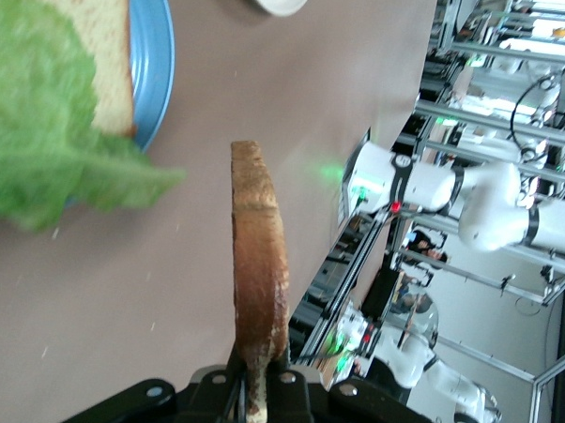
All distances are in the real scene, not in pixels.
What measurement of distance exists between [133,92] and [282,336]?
249mm

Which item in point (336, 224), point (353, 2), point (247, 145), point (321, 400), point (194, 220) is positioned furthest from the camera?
point (336, 224)

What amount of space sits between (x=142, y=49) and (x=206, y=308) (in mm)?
369

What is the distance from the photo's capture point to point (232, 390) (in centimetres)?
11.2

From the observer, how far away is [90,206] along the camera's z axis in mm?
308

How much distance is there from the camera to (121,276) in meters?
0.366

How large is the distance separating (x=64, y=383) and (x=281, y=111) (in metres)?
0.425

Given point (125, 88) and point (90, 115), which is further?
point (125, 88)

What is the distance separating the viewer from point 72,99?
22.6 centimetres

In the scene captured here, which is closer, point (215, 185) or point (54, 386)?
point (54, 386)

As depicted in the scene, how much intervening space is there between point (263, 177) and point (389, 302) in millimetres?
2398

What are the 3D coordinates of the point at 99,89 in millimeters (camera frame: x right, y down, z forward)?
(-130, -86, 256)

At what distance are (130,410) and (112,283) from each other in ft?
0.944

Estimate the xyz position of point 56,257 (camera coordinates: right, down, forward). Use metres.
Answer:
(-0.184, 0.037, 0.295)

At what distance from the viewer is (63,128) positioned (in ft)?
0.723

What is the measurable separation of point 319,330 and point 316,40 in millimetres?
1264

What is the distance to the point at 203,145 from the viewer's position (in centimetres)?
41.2

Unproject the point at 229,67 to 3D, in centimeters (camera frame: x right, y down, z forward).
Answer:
(-5.9, -16.2, 40.7)

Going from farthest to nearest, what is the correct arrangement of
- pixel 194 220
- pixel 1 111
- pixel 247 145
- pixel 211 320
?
pixel 211 320 > pixel 194 220 > pixel 1 111 > pixel 247 145

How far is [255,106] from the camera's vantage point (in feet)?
1.580

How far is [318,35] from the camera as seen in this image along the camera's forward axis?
0.573 metres

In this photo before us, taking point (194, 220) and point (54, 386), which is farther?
point (194, 220)

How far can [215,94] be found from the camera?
1.322ft
